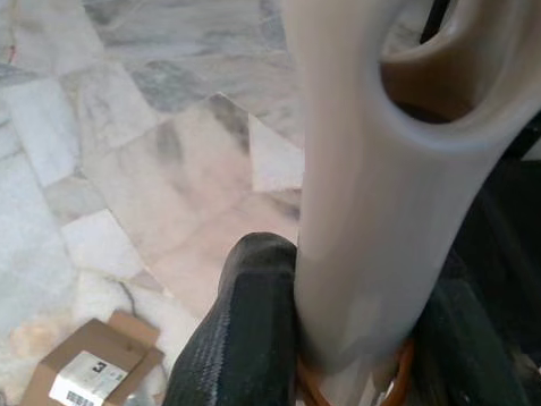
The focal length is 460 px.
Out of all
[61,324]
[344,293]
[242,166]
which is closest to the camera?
[344,293]

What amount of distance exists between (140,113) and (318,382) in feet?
3.93

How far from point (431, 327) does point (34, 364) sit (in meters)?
0.92

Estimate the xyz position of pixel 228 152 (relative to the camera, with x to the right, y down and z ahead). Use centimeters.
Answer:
(-9.9, -12.1, 113.7)

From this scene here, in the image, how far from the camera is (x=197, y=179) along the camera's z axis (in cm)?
108.4

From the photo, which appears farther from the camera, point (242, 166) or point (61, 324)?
point (242, 166)

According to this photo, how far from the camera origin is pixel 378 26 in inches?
2.80

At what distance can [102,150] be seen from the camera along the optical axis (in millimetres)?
1122

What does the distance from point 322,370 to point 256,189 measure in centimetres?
100.4

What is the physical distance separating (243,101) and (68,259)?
582 mm

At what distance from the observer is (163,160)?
1.11 m

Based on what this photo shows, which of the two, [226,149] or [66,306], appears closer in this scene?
[66,306]

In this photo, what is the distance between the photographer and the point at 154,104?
4.001 ft

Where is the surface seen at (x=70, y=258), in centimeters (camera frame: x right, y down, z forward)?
(-39.9, 11.2, 95.8)

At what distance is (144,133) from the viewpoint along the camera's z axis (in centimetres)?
116.0

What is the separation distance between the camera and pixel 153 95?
1.24 m

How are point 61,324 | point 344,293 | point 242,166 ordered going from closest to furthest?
point 344,293 < point 61,324 < point 242,166

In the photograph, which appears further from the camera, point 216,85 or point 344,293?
point 216,85

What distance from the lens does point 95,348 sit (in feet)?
2.69

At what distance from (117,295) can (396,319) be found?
0.92 m

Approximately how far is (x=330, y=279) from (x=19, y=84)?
1375 mm

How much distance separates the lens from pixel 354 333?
0.07 m

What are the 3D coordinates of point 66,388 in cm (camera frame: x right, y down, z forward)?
(-32.7, 29.9, 75.6)
